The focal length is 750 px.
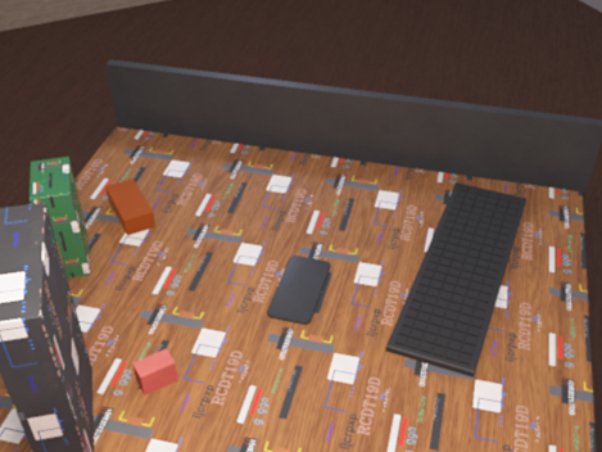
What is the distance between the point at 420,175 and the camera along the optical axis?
1436 millimetres

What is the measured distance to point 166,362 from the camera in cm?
102.6

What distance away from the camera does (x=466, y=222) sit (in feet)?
4.28

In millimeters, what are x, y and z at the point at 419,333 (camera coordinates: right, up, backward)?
(174, -158, -1101)

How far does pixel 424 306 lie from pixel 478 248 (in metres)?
0.17

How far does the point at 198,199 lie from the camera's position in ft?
4.51

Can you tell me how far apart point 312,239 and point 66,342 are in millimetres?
526

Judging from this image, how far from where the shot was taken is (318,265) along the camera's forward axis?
122.7 centimetres

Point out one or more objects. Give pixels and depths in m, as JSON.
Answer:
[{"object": "box", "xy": [40, 343], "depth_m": 0.759}, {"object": "phone", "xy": [299, 290], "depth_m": 1.181}, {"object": "block", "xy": [130, 207], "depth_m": 1.301}]

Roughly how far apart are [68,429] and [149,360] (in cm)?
19.2

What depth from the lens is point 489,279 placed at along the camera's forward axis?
119.1cm

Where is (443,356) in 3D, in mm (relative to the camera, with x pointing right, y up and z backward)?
(204, -186, -1068)

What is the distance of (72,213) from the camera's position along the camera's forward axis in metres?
1.14

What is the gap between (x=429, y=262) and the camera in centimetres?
122.1

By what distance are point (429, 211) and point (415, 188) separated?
2.80 inches
